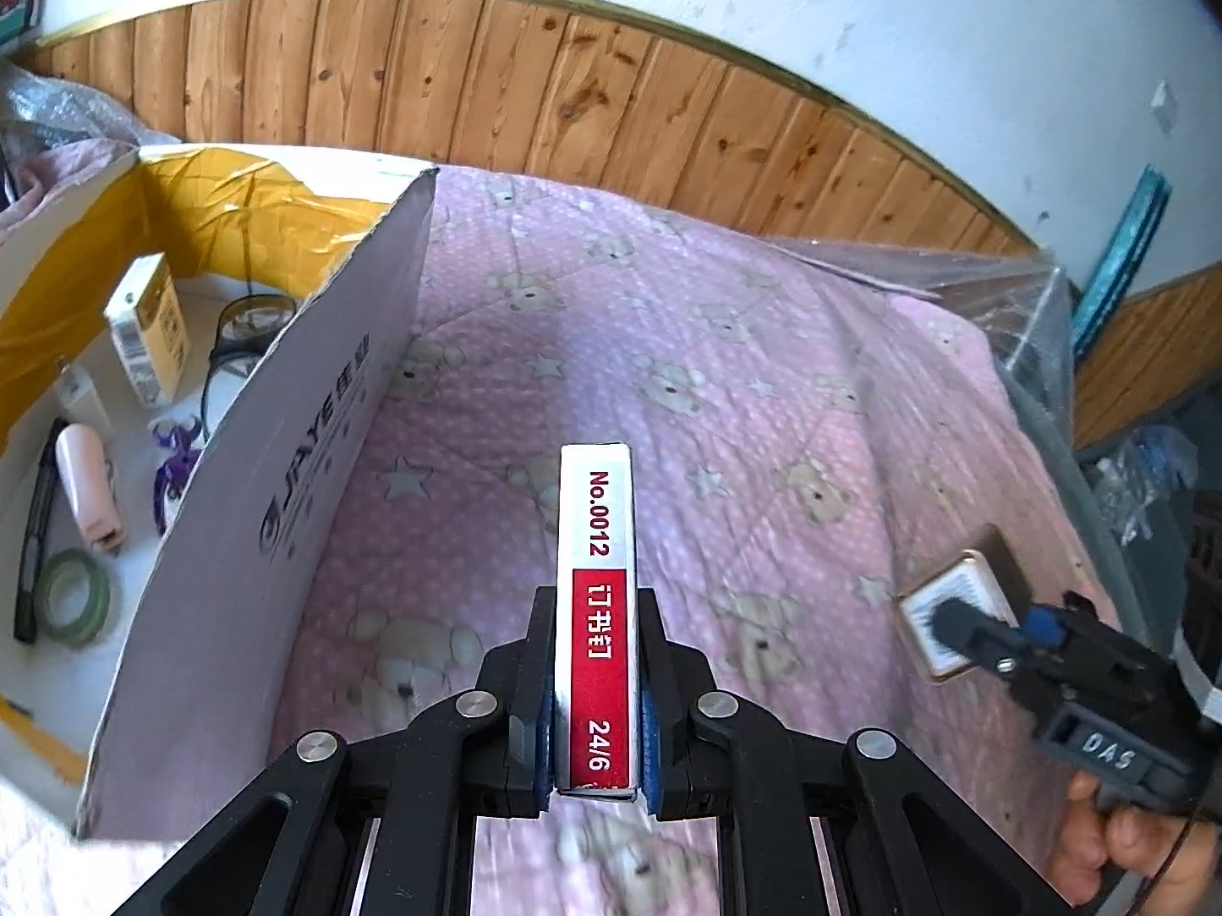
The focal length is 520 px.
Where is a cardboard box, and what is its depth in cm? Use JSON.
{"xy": [594, 600], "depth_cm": 9.2}
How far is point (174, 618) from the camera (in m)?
0.084
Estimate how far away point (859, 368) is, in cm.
47.0
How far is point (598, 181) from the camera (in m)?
0.556
